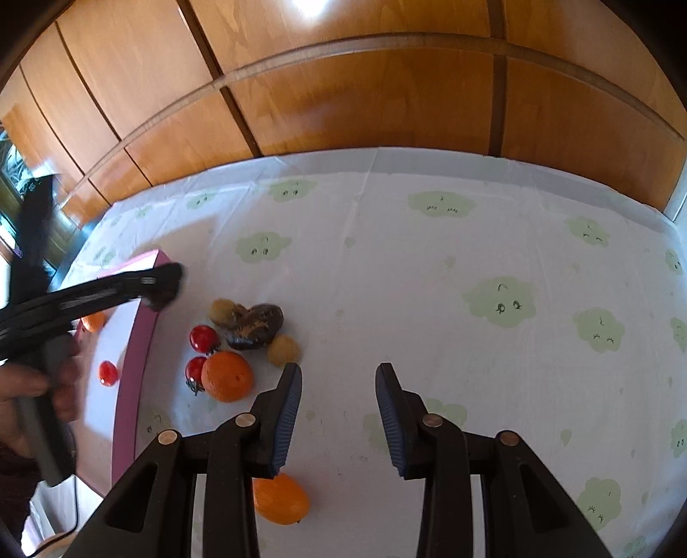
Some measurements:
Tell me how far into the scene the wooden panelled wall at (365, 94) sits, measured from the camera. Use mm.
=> 268 millimeters
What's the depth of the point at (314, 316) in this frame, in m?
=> 0.212 meters
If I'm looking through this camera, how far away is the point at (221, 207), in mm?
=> 329 millimeters
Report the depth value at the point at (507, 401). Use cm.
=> 14.4 centimeters
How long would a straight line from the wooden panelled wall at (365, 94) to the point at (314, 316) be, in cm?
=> 29.3 centimeters
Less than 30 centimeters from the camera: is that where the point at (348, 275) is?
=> yes
